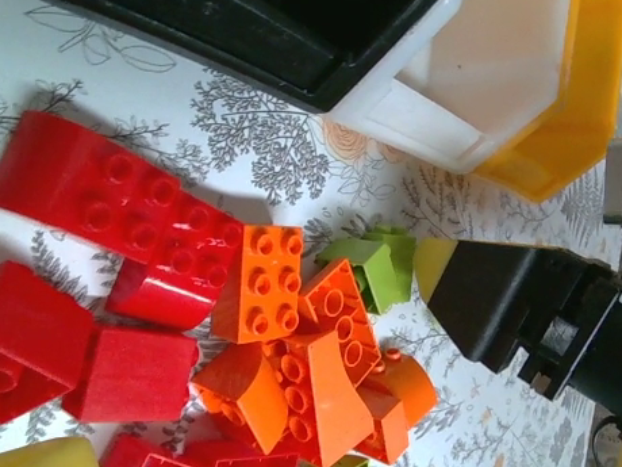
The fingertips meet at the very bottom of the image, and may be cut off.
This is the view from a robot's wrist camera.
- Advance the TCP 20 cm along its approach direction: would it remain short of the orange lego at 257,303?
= No
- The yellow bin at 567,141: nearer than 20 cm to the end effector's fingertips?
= No
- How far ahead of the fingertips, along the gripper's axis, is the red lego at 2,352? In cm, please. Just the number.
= 4.4
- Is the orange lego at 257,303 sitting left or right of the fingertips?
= left
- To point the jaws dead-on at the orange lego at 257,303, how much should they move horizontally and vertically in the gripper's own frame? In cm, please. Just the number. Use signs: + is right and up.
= (-3.9, -3.6)
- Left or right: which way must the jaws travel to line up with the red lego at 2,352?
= left
